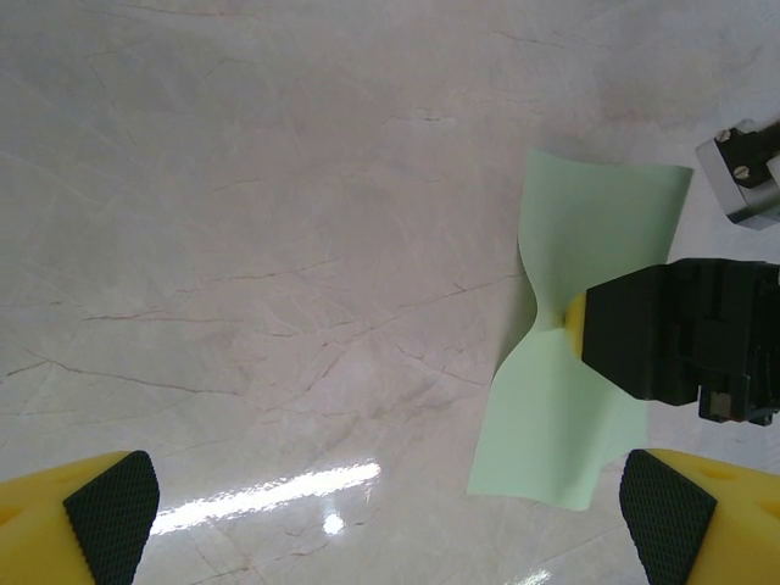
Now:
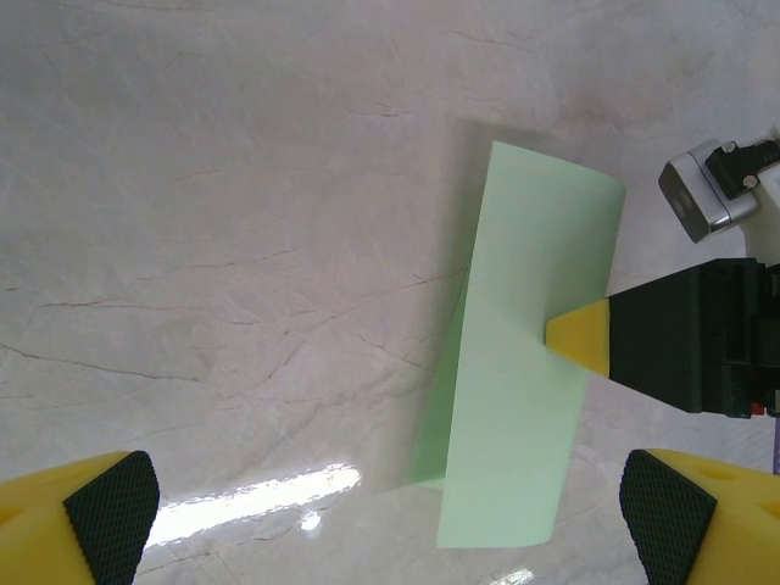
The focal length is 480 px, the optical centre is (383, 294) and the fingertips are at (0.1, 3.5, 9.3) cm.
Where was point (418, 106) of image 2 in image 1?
[460, 109]
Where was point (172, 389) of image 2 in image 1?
[212, 403]
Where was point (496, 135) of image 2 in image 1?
[537, 139]
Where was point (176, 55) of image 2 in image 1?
[218, 61]
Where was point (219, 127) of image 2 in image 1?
[260, 134]
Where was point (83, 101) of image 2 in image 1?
[126, 111]
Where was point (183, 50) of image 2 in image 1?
[225, 56]
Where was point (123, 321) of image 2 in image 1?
[164, 334]
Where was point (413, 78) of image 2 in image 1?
[455, 80]
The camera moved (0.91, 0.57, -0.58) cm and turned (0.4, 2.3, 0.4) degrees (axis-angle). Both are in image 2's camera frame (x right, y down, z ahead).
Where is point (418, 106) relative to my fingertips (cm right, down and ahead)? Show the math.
Same point in image 1: (460, 109)
Lens distortion: small
With the camera's turn undone = (460, 109) rotated by (-0.4, -2.3, -0.4) degrees = (439, 113)
Shift in x = 439 - 418 = 21 px
Pixels from centre = 439 - 383 = 56 px
Depth = (focal length * move right - pixels from centre * move ahead) / shift = (480 * 0.91 - 56 * (-0.58)) / 21 = (436.8 - (-32.48)) / 21 = 469.28 / 21 = 22.3 cm
Right of the camera = (x - centre x) * depth / focal length = (418 - 383) * 22.3 / 480 = 1.6 cm
Down from the camera = (y - centre y) * depth / focal length = (106 - 294) * 22.3 / 480 = -8.7 cm
From the fingertips = (right, down, depth) - fingertips = (1.6, -8.7, 22.3) - (0.1, 3.5, 9.3) = (1.5, -12.2, 13.0) cm
Between the fingers? no
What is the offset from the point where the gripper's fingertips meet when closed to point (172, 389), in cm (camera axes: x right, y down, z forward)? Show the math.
Same point in image 1: (212, 403)
Lens distortion: small
With the camera's turn undone = (212, 403) rotated by (-0.4, -2.3, -0.4) degrees = (190, 410)
Shift in y = 410 - 389 = 21 px
Pixels from centre = 410 - 294 = 116 px
Depth = (focal length * move down - pixels from centre * move ahead) / shift = (480 * 0.57 - 116 * (-0.58)) / 21 = (273.6 - (-67.28)) / 21 = 340.88 / 21 = 16.2 cm
Right of the camera = (x - centre x) * depth / focal length = (172 - 383) * 16.2 / 480 = -7.1 cm
Down from the camera = (y - centre y) * depth / focal length = (389 - 294) * 16.2 / 480 = 3.2 cm
From the fingertips = (right, down, depth) - fingertips = (-7.1, 3.2, 16.2) - (0.1, 3.5, 9.3) = (-7.2, -0.3, 6.9) cm
Between the fingers? no
